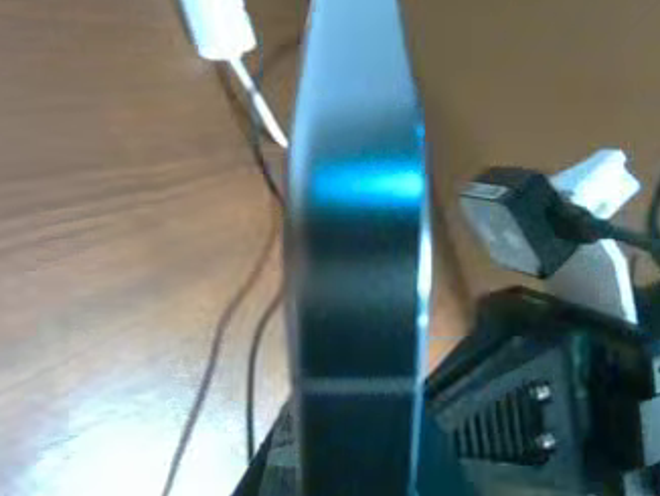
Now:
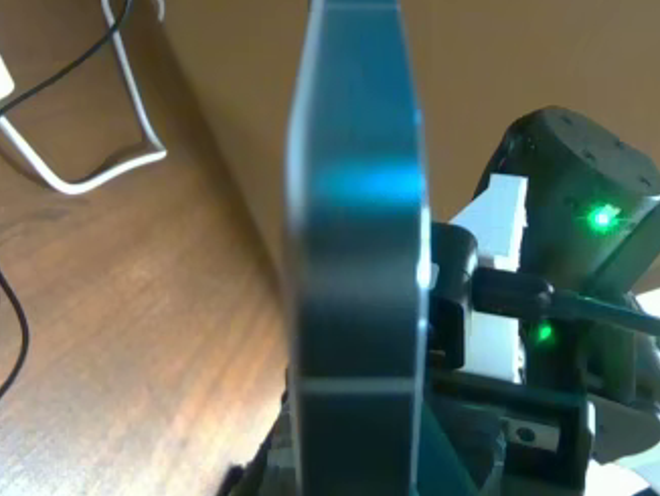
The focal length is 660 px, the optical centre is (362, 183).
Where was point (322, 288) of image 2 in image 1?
on the gripper
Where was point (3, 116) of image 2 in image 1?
[244, 71]
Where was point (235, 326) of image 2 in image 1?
hidden
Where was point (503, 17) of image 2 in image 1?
out of view
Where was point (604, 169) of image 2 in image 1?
moved
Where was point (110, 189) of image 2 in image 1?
hidden
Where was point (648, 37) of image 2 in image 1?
out of view
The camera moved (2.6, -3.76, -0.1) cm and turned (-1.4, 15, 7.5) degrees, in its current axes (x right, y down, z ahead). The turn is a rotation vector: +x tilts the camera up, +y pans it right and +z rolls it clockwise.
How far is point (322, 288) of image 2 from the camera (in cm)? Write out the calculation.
Same point in image 1: it moves with the camera, so can't triangulate
Depth ~ 5.0 cm
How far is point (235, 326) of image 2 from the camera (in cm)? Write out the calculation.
Same point in image 1: hidden, so can't triangulate
Depth ~ 81.3 cm
